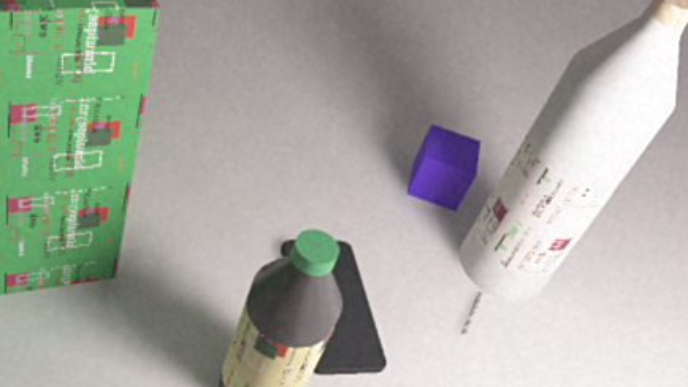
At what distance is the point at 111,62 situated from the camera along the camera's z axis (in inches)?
23.08

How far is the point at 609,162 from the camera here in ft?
2.451

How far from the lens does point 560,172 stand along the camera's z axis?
0.763m

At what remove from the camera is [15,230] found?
66.2 cm

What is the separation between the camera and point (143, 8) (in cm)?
56.6

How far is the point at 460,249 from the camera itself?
2.946 ft
